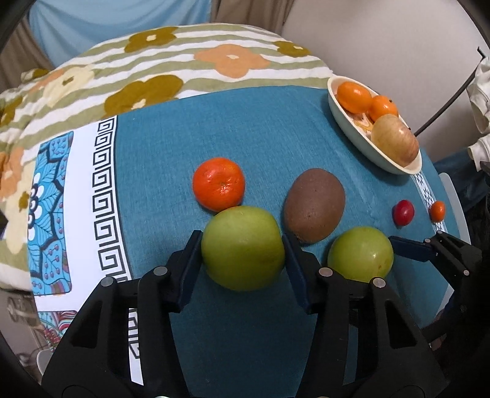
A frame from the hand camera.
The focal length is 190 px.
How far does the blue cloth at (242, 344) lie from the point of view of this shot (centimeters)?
10.0 cm
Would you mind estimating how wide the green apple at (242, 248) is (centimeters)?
4.4 cm
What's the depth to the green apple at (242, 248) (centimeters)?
8.9 cm
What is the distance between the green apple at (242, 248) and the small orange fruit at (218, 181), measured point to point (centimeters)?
5.0 cm
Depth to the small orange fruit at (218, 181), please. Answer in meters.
0.123 m
